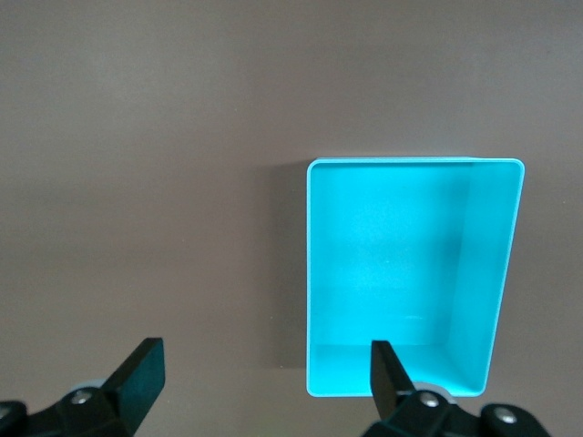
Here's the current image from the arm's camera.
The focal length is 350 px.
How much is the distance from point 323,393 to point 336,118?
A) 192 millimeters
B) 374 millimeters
B) 374 millimeters
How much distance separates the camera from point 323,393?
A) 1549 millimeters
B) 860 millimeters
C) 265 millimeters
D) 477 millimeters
D) 477 millimeters
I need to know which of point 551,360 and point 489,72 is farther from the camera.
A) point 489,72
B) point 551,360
B) point 551,360
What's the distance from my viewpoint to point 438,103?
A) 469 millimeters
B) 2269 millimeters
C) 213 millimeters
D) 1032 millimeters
A) 469 millimeters
